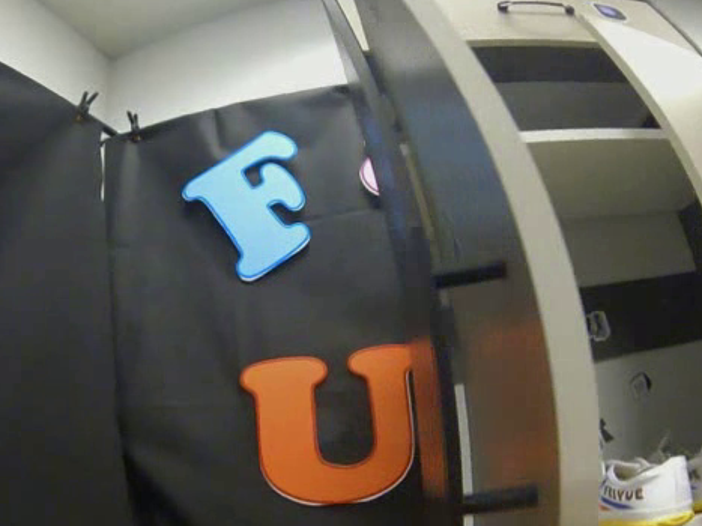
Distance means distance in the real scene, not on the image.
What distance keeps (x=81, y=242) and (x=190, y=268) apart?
22.1cm

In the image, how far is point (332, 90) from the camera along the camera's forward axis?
110.5 centimetres

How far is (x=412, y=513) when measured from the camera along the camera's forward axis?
27.34 inches

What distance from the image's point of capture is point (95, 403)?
0.67 metres

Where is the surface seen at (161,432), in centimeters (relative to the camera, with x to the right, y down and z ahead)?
(-31.3, 32.0, 71.1)

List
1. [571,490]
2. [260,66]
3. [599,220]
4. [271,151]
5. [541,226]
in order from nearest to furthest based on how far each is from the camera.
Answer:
[571,490]
[541,226]
[599,220]
[271,151]
[260,66]

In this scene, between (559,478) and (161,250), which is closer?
(559,478)

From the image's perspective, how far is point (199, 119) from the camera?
1.07 meters

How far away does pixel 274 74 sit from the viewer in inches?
60.07

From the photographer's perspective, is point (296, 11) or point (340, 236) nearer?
point (340, 236)

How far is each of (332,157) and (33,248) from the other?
2.070 feet

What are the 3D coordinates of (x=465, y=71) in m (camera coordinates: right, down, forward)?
(0.051, -0.090, 0.181)

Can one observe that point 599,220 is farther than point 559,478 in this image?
Yes

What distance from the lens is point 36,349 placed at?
0.58 meters

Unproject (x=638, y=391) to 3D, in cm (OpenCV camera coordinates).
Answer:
(43.8, 17.9, 59.7)

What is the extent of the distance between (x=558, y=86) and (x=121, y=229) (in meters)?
0.84

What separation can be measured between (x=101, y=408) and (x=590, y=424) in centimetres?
75.9

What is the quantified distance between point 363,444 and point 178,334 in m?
0.40

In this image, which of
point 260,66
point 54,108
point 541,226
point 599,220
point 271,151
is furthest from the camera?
point 260,66

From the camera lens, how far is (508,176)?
16.2cm

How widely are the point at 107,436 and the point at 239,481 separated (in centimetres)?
24.4

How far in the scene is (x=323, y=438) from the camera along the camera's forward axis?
2.520 feet

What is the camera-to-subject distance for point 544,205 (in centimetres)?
15.4
